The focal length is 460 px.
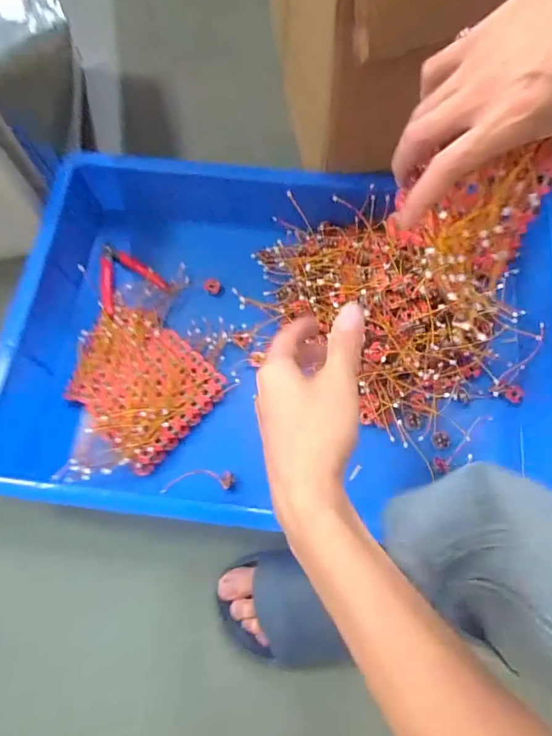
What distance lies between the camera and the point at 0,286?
2.392ft

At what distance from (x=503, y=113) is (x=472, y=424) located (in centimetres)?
35.4

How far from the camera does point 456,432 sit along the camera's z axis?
51.3 cm

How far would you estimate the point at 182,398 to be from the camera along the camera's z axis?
1.739 ft

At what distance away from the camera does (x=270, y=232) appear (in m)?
0.611

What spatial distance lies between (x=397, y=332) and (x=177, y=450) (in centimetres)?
28.6

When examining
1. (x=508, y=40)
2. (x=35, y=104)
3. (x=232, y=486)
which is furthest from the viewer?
(x=35, y=104)

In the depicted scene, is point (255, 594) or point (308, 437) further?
point (255, 594)

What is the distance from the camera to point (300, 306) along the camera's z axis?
0.564 meters

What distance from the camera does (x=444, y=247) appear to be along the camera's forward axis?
1.106 ft

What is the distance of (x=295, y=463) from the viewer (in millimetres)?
239

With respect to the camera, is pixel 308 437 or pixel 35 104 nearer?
pixel 308 437

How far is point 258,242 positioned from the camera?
0.617 m

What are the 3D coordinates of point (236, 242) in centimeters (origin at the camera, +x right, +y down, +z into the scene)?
(-5.2, -16.8, 61.5)

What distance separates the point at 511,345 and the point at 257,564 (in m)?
0.371

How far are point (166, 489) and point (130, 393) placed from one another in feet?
0.385

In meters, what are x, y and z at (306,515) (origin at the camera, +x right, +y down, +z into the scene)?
(0.015, 0.073, 0.223)

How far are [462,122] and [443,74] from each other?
45 mm

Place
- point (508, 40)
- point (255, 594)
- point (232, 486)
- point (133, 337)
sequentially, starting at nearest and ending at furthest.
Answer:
1. point (508, 40)
2. point (255, 594)
3. point (232, 486)
4. point (133, 337)

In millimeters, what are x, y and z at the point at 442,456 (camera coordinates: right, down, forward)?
(187, 100, 506)

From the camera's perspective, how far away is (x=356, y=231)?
564 mm

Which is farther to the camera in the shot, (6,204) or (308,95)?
(308,95)

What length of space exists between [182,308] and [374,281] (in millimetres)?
244
